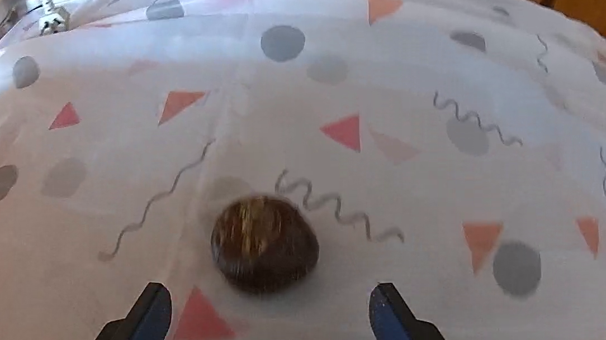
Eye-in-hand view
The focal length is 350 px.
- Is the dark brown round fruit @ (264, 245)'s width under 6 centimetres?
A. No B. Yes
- B
